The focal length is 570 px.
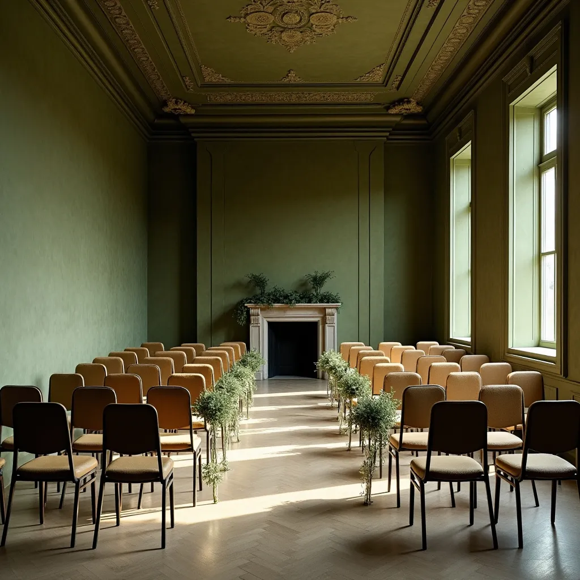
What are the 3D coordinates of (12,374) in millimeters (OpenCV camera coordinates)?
(-3109, 943, 6395)

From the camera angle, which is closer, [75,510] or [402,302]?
[75,510]

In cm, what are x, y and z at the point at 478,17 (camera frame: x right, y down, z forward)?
(285, -413, 864)

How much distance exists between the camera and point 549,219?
331 inches

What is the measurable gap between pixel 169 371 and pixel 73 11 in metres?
5.20

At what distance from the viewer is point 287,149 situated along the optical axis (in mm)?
13648

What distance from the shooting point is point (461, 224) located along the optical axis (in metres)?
12.2

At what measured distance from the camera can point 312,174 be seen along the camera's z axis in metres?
13.6

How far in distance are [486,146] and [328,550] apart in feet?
25.9

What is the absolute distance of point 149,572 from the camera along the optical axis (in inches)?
139

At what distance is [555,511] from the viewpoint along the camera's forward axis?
4.64 metres

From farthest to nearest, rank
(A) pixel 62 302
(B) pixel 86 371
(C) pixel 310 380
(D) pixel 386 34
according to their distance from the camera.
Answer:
(C) pixel 310 380, (D) pixel 386 34, (A) pixel 62 302, (B) pixel 86 371

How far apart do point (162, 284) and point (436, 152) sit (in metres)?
7.26

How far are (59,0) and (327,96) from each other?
6123 mm

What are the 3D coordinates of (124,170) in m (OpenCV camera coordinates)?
(-3.38, -2.43, 11.64)

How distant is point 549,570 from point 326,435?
3931mm

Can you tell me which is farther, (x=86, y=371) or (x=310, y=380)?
(x=310, y=380)

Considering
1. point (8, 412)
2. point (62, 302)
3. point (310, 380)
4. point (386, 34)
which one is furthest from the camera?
point (310, 380)

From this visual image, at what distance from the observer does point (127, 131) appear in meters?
11.9

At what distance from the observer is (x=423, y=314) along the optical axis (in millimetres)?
13773

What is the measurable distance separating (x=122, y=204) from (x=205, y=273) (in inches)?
109

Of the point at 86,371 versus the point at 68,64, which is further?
the point at 68,64

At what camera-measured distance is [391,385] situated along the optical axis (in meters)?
6.02
